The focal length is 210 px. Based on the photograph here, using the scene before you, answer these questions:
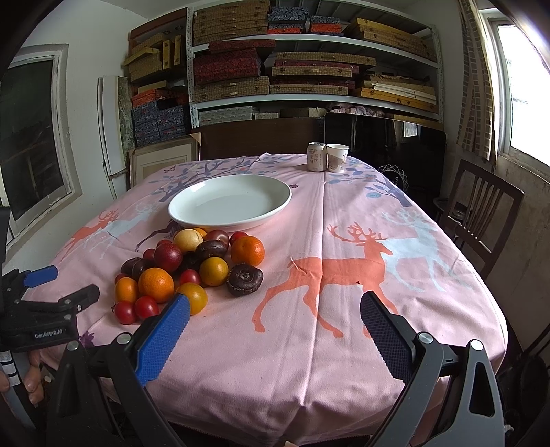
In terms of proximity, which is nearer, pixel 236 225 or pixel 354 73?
pixel 236 225

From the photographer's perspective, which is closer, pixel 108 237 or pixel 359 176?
pixel 108 237

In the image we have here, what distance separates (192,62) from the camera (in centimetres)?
104.1

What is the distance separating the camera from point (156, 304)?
20.8 cm

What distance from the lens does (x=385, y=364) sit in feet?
0.478

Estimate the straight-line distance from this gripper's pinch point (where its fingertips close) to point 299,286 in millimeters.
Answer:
124

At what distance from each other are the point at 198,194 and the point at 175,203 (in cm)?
7.9

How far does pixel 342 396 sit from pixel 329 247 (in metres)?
0.219

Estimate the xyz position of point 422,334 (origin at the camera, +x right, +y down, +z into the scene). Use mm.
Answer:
(60, 41, 65)

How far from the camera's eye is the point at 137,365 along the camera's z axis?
0.054 meters

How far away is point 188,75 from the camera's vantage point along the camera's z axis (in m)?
1.098

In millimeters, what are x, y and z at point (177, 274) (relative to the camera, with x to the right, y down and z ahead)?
(-134, 54, 262)

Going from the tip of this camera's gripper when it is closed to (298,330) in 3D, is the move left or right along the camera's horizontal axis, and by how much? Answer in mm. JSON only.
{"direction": "right", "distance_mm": 20}

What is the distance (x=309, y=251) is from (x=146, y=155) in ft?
5.270

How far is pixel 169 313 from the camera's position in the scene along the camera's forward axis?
0.087 meters

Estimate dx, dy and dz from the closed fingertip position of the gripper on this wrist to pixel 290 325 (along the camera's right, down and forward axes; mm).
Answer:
(13, 54, 67)

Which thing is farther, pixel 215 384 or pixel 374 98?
pixel 374 98

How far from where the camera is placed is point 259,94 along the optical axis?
1184mm

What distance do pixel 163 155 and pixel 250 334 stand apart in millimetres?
1566

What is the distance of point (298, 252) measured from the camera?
30.9 centimetres

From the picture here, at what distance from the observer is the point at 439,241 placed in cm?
29.1

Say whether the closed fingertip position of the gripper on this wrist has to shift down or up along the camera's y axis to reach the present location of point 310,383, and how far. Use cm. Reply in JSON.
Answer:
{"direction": "down", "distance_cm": 8.5}

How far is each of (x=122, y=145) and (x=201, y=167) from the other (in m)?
1.182

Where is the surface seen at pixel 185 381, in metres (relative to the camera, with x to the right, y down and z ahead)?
(-0.079, 0.126, 0.137)

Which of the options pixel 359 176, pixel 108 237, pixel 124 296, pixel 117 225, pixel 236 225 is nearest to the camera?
pixel 124 296

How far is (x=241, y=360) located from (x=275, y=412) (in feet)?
0.186

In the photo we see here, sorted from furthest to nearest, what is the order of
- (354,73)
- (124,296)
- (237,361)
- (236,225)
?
(354,73)
(236,225)
(124,296)
(237,361)
